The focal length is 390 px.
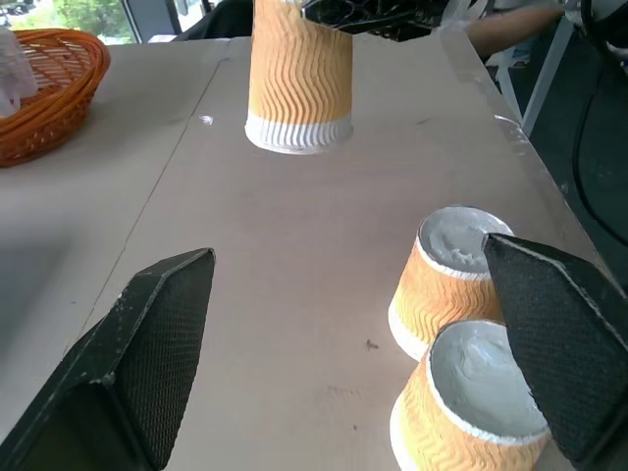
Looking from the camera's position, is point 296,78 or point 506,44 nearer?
point 296,78

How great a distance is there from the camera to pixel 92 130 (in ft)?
1.535

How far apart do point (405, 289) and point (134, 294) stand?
0.618 feet

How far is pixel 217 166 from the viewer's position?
406 mm

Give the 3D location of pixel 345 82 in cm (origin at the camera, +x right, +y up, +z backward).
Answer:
(1.6, 8.1, -20.2)

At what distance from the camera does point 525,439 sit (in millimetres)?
138

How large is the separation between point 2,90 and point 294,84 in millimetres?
414

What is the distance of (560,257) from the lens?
7.7 cm

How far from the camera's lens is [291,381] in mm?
244

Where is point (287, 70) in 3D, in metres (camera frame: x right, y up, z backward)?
(-0.013, 0.082, -0.188)

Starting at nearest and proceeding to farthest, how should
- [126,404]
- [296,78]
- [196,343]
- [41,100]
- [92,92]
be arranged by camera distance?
[126,404] → [196,343] → [296,78] → [41,100] → [92,92]

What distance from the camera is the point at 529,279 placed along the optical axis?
0.272 feet

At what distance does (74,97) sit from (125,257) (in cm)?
22.0

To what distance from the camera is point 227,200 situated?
0.367 m

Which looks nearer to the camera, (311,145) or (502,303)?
(502,303)

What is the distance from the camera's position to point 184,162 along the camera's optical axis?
41.4 centimetres

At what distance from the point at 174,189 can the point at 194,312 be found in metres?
0.322

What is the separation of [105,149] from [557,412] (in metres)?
0.482

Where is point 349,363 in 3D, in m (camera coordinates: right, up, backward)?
(0.023, -0.081, -0.250)

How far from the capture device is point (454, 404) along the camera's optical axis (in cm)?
15.0

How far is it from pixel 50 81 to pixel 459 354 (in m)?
0.584

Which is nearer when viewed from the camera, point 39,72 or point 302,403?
point 302,403

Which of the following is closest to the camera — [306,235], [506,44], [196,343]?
[196,343]
